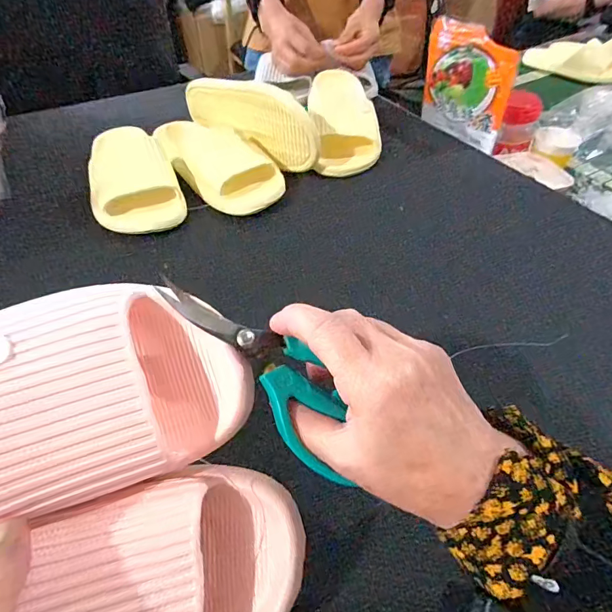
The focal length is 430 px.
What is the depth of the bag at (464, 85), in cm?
66.1
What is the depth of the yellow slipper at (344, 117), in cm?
64.2
